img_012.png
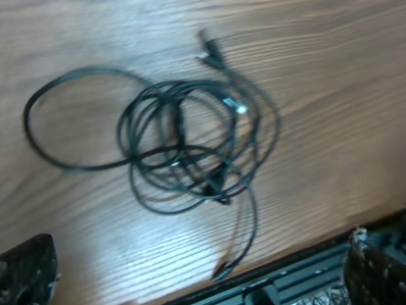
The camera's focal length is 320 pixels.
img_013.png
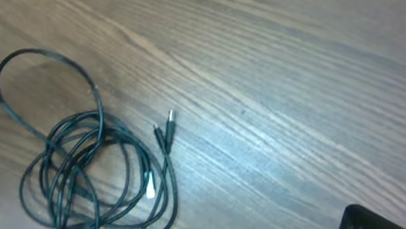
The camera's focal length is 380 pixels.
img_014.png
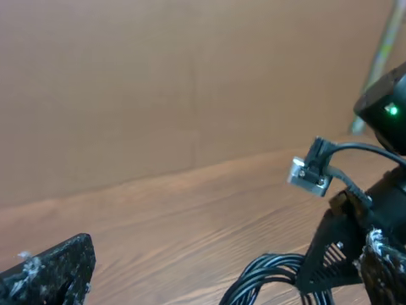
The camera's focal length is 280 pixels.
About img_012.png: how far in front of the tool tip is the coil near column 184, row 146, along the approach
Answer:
25 centimeters
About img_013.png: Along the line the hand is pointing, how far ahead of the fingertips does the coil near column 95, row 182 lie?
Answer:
28 centimeters
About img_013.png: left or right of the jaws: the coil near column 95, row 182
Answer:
left
